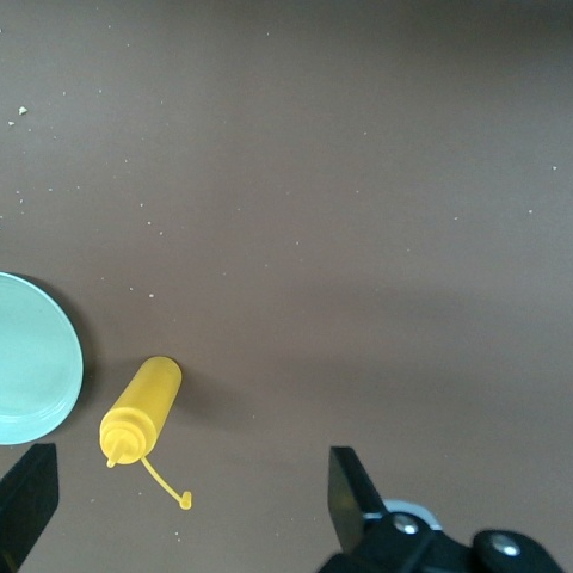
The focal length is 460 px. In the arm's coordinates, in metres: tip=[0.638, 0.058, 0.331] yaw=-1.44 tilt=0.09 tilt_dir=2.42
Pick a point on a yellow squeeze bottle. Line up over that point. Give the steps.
Yellow squeeze bottle: pixel (131, 424)
Spot straight below the gripper: (235, 291)
Error right in the image ≈ -0.079 m
Error up in the image ≈ -0.083 m
Image right, in the arm's axes = (cos(yaw), sin(yaw)) = (cos(-1.44), sin(-1.44)) = (0.130, -0.991)
Image up, in the arm's axes = (-sin(yaw), cos(yaw)) = (0.991, 0.130)
Move = error right × image right + error up × image up = -0.079 × (0.130, -0.991) + (-0.083) × (0.991, 0.130) = (-0.093, 0.067) m
New position = tip + move = (0.638, 0.058) + (-0.093, 0.067) = (0.545, 0.125) m
Distance to move = √((-0.093)² + 0.067²) = 0.115 m
Lined up before the move (within 0.02 m)? 0.115 ≥ 0.02, so no
